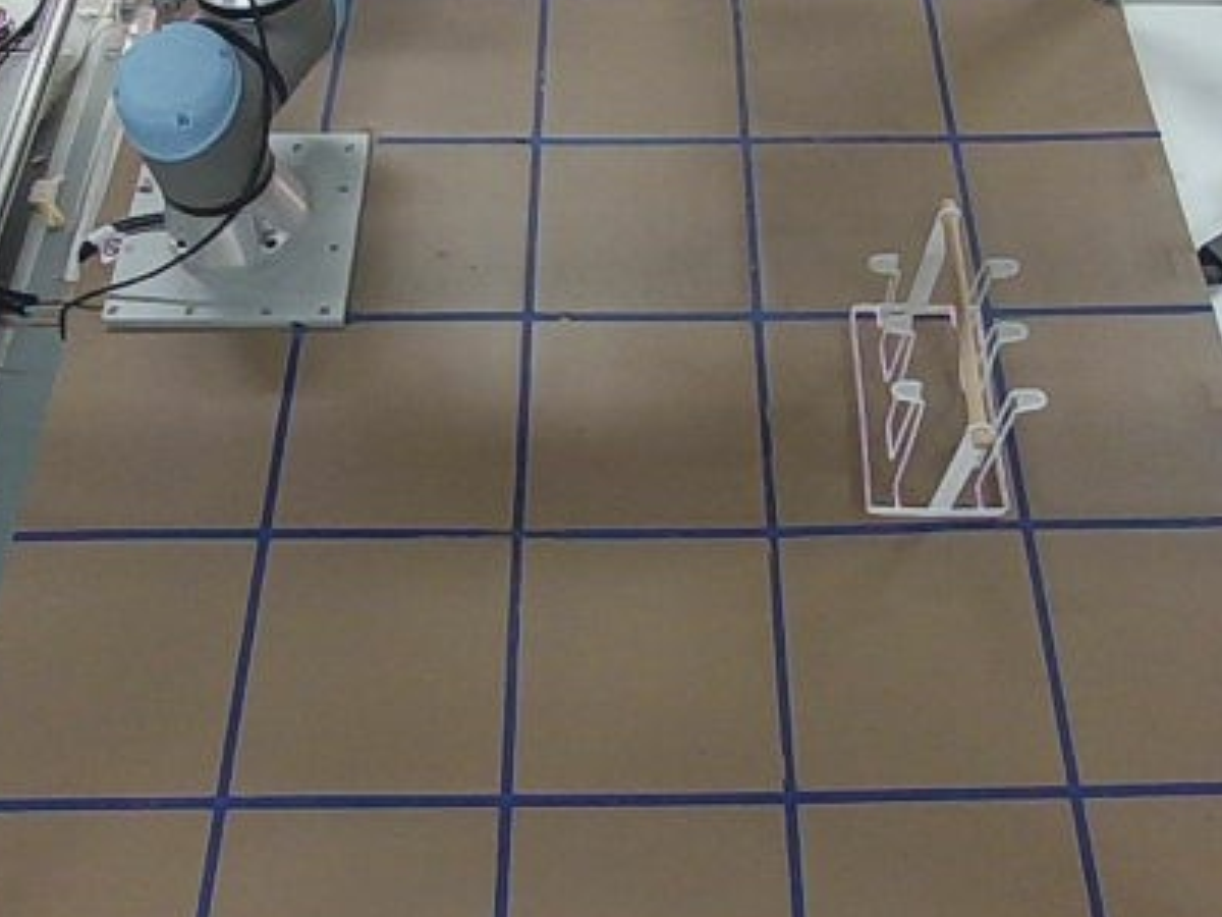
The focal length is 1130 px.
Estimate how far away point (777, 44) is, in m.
1.372
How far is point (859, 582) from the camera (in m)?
1.035
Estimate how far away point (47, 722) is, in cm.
97.9
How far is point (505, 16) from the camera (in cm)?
139.7
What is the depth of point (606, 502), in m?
1.077
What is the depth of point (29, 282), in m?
2.157
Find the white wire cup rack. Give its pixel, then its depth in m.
(936, 417), 1.113 m
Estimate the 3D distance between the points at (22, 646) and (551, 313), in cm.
57.9
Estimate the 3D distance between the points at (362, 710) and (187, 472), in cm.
29.9
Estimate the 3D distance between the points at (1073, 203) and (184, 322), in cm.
96.8
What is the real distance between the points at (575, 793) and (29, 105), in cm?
190.1
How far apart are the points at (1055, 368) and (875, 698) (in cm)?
39.7
